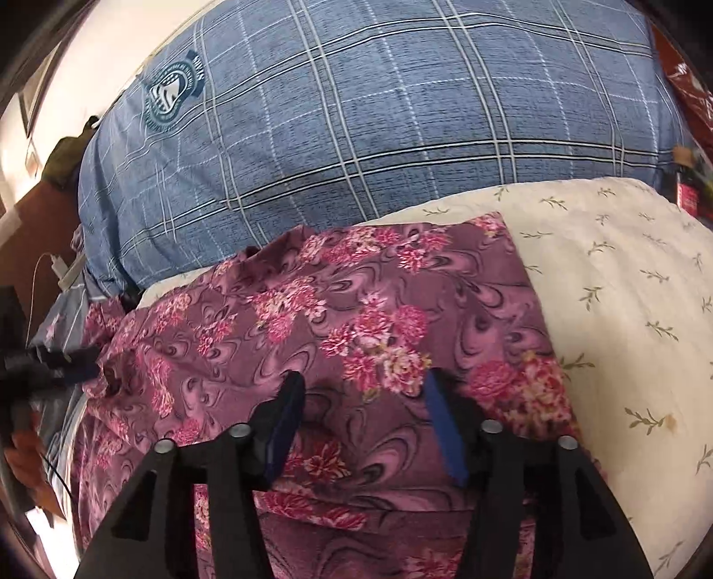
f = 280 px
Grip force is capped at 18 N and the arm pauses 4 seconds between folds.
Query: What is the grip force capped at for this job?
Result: The grip force is capped at 18 N.
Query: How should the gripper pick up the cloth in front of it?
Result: Pinch a loose fold gently
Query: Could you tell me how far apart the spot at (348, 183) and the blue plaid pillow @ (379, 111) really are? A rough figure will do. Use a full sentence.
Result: The blue plaid pillow @ (379, 111) lies at a distance from the spot at (348, 183) of about 83 mm.
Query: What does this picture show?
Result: Two dark gripper fingers are in front of a purple cloth with pink flowers, which lies on a cream leaf-print cover before a large blue plaid cushion or pillow, with part of another dark device and a hand at the left.
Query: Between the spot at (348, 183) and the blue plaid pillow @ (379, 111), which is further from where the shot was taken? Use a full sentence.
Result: Between the spot at (348, 183) and the blue plaid pillow @ (379, 111), the one that lies farther from the camera is the spot at (348, 183).
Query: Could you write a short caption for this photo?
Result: A robot gripper reaches toward a piece of patterned fabric lying on a bed.
